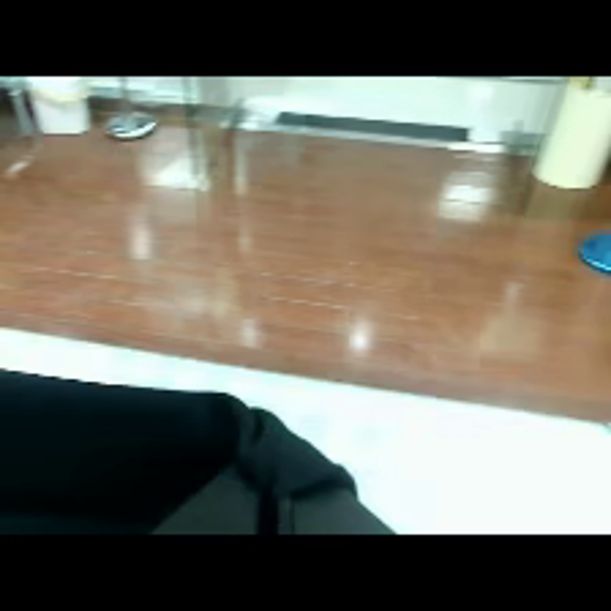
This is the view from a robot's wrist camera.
### Which is closest to the camera between the point at [121, 328] and the point at [544, 448]?
the point at [544, 448]

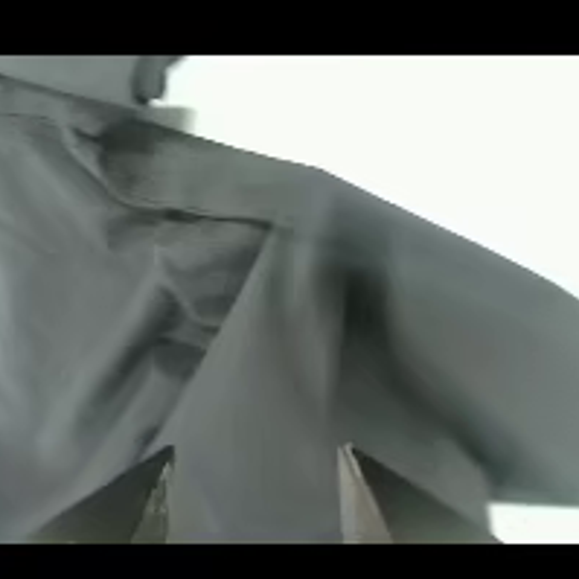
### Which is closest to the camera between the point at [144, 516] and the point at [321, 114]?
the point at [144, 516]

